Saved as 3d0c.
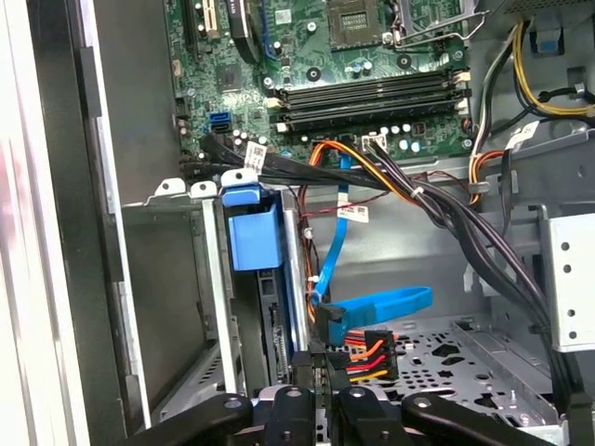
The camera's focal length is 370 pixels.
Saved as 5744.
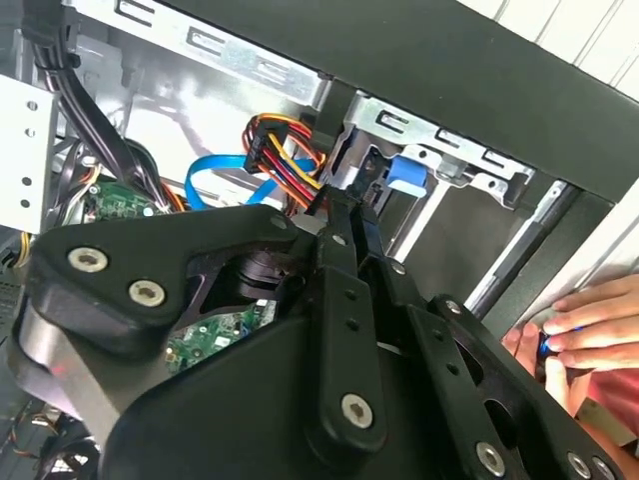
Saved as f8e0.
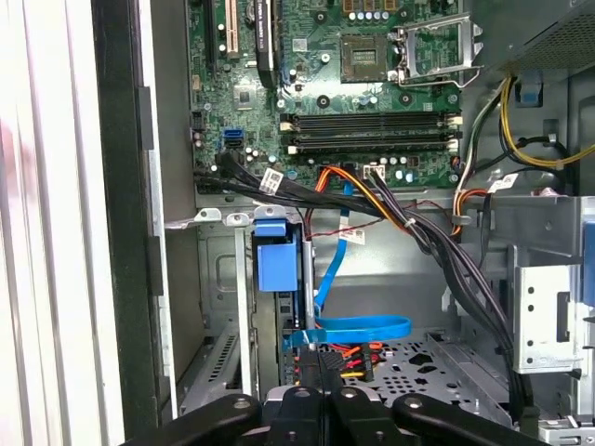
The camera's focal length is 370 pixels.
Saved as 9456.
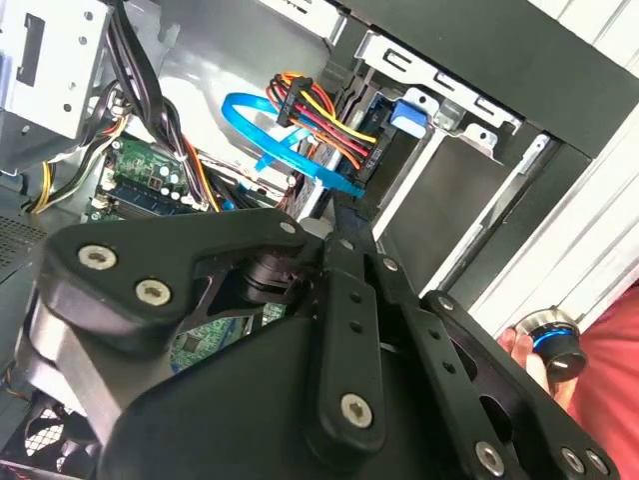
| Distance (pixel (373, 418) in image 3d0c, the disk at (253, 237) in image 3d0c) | 10.1 cm |
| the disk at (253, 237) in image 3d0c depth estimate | 17.7 cm |
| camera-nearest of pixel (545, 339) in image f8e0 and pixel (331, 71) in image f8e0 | pixel (545, 339) in image f8e0 |
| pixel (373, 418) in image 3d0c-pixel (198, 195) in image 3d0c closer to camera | pixel (373, 418) in image 3d0c |
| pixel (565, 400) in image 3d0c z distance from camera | 17.9 cm |
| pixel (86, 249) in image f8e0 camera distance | 36.5 cm |
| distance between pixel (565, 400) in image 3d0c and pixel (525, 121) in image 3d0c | 22.6 cm |
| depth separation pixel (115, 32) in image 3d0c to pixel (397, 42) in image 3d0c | 7.9 cm |
